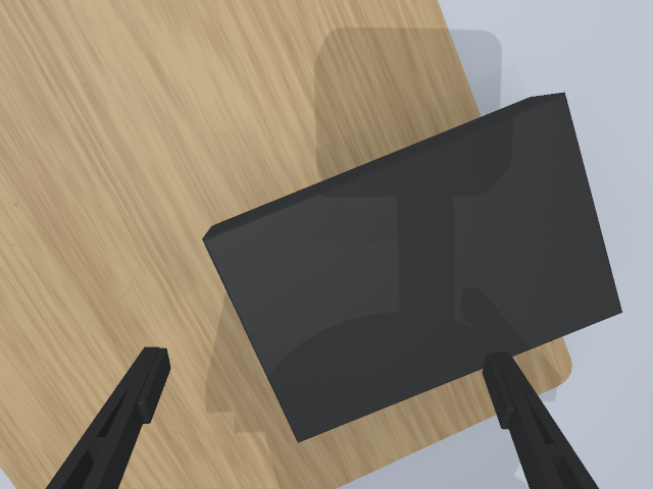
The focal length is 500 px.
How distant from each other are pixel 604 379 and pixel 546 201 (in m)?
0.095

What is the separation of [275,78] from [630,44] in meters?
0.126

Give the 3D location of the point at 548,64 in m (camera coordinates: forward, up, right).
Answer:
(0.179, 0.064, 0.079)

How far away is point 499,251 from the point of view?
0.165m

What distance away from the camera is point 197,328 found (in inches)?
7.36

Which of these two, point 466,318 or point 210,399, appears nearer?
point 466,318

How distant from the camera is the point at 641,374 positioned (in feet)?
0.689

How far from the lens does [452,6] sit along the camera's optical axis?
17.2 centimetres

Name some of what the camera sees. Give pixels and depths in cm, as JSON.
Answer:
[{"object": "box", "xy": [419, 265], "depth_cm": 16.3}]

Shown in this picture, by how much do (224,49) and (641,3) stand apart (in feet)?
0.478

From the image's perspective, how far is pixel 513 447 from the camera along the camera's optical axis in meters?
0.213

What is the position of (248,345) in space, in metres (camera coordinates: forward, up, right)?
(0.190, -0.038, -0.029)

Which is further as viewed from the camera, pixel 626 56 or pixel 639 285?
pixel 639 285

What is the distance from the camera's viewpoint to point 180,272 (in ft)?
0.596

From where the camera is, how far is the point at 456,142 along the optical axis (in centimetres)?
15.5

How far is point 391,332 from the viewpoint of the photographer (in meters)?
0.168

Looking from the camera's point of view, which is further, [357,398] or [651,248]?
[651,248]
